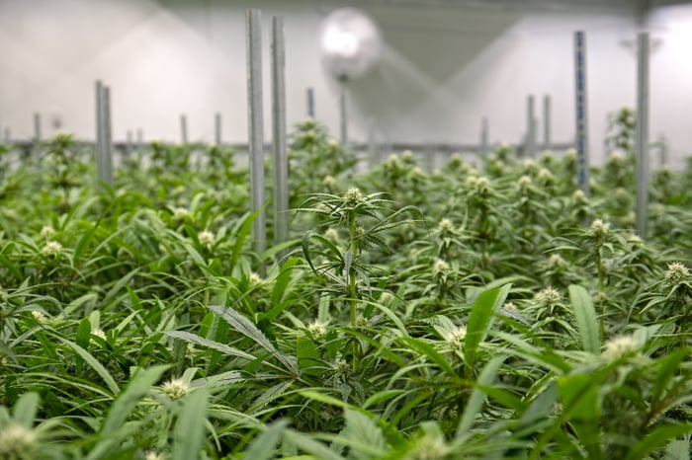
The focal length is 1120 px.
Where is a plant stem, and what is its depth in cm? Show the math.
Location: (352, 267)
Edge pixels: (353, 211), (354, 327)
Size in pixels = √((354 − 353)² + (327 − 211)²) = 116 px
Real size ≈ 18.4 cm
Distance from the camera = focal length × real size ÷ size in pixels = 1120 × 18.4 ÷ 116 = 177.7 cm
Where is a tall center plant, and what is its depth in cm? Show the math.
Location: (358, 237)
Edge pixels: (351, 325), (362, 192)
Size in pixels = √((362 − 351)² + (325 − 192)²) = 133 px
Real size ≈ 21.4 cm
Distance from the camera = focal length × real size ÷ size in pixels = 1120 × 21.4 ÷ 133 = 180.2 cm
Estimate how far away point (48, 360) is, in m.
1.788
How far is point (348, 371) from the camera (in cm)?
175.4
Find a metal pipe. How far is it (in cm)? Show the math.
Location: (255, 126)
Edge pixels: (253, 8), (259, 253)
Size in pixels = √((259 − 253)² + (253 − 8)²) = 245 px
Real size ≈ 54.4 cm
Distance from the camera = focal length × real size ÷ size in pixels = 1120 × 54.4 ÷ 245 = 248.7 cm
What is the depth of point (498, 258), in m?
2.428
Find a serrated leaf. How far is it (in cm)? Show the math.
Location: (210, 344)
Edge pixels: (164, 331), (256, 358)
Size in pixels = √((256 − 164)² + (358 − 331)²) = 96 px
Real size ≈ 14.8 cm
Distance from the camera = focal length × real size ÷ size in pixels = 1120 × 14.8 ÷ 96 = 172.7 cm
